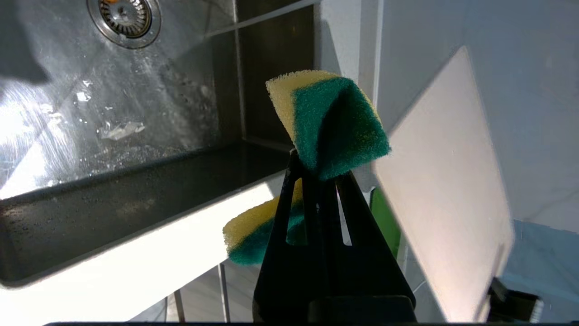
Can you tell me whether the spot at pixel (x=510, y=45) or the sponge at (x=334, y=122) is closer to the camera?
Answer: The sponge at (x=334, y=122)
